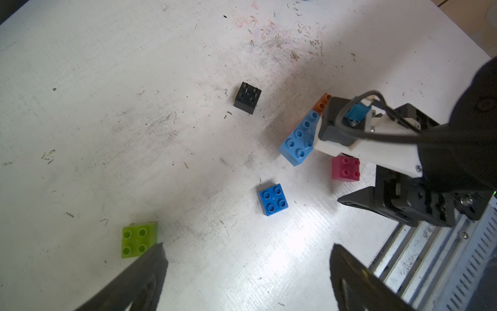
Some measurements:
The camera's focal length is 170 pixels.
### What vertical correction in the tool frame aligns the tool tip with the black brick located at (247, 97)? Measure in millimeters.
Up by 44 mm.

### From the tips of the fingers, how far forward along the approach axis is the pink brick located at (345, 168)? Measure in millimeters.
152 mm.

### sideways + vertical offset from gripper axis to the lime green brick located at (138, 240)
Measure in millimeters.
Left by 124 mm; down by 81 mm.

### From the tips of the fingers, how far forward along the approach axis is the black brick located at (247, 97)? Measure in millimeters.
200 mm.

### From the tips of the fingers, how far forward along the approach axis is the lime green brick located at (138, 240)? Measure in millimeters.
72 mm.

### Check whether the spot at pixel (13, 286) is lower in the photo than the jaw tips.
Yes.

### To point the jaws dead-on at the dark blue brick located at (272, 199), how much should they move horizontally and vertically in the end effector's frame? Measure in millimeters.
Right by 33 mm; down by 63 mm.

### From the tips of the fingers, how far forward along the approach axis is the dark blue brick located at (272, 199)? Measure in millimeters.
116 mm.

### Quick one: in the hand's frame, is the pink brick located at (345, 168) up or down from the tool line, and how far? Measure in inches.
Down by 1.6 in.

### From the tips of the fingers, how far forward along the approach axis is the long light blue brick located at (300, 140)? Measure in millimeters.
131 mm.

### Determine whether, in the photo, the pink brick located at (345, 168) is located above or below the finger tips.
Above.

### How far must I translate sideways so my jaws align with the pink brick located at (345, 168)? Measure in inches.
Right by 5.6 in.

